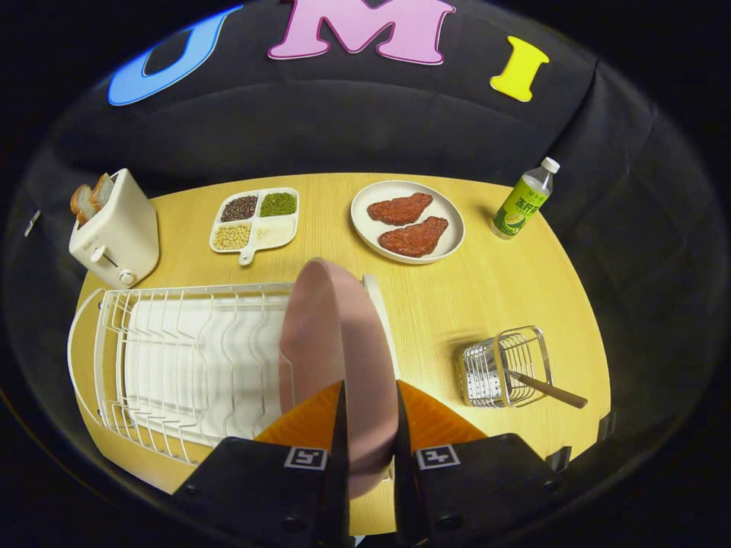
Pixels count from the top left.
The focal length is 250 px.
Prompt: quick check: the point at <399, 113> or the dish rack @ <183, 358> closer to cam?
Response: The dish rack @ <183, 358>

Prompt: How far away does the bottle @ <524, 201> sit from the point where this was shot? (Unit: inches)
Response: Roughly 13.9 in

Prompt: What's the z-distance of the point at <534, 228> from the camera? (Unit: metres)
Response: Roughly 0.479 m

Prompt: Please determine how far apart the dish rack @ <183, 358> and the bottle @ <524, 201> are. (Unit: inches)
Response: Roughly 23.8 in

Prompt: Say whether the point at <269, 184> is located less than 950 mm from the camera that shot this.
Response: Yes

